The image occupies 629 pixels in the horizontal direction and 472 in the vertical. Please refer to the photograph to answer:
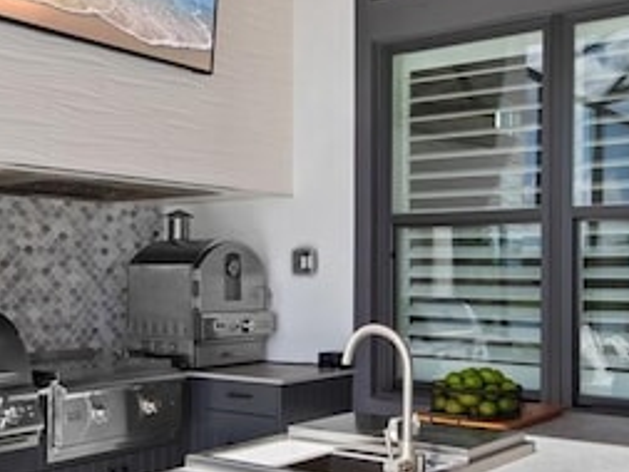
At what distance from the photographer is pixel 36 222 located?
421 cm

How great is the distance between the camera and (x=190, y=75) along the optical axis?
407cm

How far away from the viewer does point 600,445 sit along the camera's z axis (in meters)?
2.55

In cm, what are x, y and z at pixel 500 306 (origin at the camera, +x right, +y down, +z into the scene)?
(78, 30, 408)

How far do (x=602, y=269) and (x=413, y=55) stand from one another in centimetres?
129

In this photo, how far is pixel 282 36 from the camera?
15.2 feet

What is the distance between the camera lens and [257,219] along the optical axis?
15.7 ft

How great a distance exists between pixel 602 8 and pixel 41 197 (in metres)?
2.46

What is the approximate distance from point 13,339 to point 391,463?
1.92m

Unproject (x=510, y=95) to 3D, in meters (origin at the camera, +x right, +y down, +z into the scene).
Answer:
(0.81, -0.58, 4.09)

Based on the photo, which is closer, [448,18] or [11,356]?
[11,356]

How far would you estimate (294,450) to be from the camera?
7.49 feet

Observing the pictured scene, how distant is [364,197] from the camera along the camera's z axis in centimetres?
438

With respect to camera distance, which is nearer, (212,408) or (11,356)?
(11,356)

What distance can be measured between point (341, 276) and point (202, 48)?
1209mm

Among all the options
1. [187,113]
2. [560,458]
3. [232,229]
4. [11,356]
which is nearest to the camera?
[560,458]

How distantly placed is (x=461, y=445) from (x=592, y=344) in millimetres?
1741

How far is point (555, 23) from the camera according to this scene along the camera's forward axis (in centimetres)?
396

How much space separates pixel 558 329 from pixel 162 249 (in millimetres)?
1852

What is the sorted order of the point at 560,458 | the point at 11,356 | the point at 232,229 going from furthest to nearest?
the point at 232,229, the point at 11,356, the point at 560,458

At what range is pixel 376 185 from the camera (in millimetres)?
4385

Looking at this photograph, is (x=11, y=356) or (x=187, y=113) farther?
(x=187, y=113)

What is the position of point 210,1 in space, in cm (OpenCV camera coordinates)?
(-45, -99, 413)
